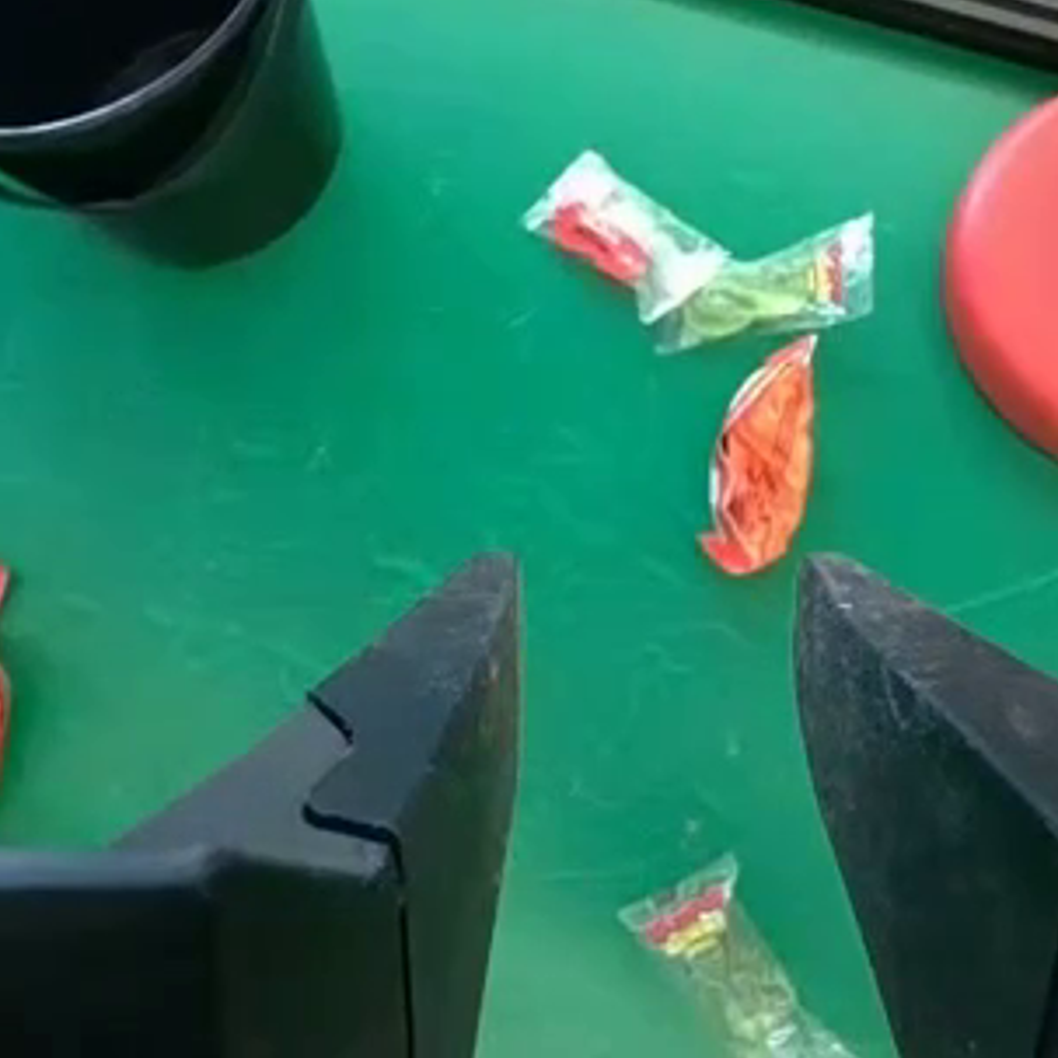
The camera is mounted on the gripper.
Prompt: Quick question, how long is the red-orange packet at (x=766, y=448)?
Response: Maybe 7.6cm.

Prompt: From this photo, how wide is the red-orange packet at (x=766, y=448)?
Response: Around 3.1cm, I'd say.

